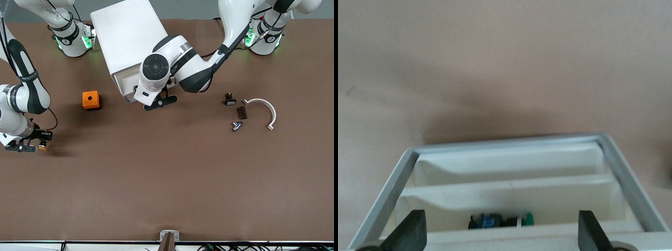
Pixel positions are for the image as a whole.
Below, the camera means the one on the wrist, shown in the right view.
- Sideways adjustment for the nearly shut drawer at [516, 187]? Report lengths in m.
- For the nearly shut drawer at [516, 187]: 0.008 meters to the right.
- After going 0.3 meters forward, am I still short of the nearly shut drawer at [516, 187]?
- no
